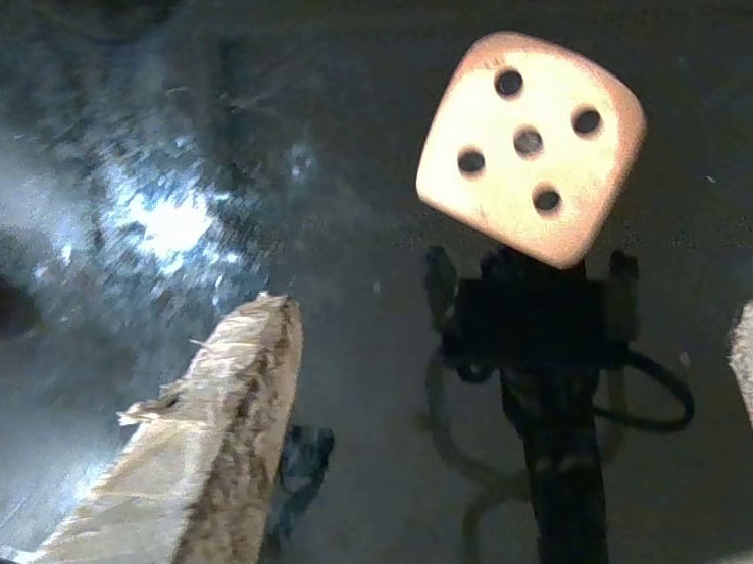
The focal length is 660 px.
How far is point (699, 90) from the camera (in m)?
0.213
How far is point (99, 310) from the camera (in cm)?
24.9
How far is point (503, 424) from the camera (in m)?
0.239
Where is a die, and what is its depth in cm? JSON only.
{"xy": [537, 126], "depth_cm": 17.0}
